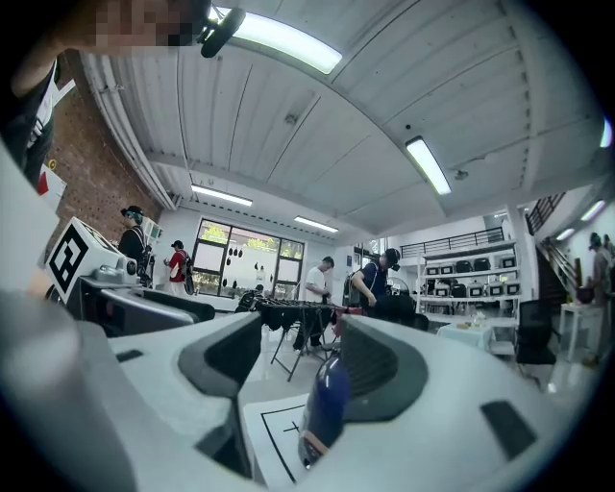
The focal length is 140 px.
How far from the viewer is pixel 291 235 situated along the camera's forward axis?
475.5cm

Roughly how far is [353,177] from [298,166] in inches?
34.83

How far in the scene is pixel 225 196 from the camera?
2.442 metres

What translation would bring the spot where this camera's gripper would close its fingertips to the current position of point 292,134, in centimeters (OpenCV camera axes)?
(-8.8, -141.7, 141.6)

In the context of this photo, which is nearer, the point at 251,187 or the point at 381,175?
the point at 381,175

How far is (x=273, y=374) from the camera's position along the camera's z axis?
1.439 metres

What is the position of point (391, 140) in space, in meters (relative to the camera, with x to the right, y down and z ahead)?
(0.951, -1.092, 1.173)

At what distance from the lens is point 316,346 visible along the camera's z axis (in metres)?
2.250

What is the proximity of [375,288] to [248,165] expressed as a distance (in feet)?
8.360

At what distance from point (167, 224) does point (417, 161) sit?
518.7 centimetres

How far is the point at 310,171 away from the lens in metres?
2.157

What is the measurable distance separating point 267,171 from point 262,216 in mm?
1974

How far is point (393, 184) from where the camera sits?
204.9 centimetres

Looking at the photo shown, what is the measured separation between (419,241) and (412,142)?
714.4 centimetres

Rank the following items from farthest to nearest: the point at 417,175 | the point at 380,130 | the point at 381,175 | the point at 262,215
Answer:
the point at 262,215
the point at 381,175
the point at 417,175
the point at 380,130

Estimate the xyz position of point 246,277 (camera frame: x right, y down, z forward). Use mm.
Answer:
(-1640, 974, 4212)

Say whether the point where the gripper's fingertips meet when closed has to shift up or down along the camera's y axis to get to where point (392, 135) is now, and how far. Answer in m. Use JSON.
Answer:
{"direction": "up", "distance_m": 1.345}

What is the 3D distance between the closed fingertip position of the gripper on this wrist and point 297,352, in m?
2.605

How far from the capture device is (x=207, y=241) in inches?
148.43

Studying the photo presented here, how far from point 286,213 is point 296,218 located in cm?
69.4

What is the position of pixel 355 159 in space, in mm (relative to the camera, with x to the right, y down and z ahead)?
(760, -1188, 1781)

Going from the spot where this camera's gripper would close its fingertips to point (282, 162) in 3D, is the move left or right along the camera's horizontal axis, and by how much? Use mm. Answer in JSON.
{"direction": "left", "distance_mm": 258}

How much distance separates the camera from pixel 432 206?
2.262 m

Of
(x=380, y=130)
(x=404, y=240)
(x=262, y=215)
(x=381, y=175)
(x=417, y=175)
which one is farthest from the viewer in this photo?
(x=404, y=240)

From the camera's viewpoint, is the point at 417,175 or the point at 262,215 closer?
the point at 417,175

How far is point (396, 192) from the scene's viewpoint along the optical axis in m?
2.232

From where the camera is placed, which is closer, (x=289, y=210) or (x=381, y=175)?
(x=381, y=175)
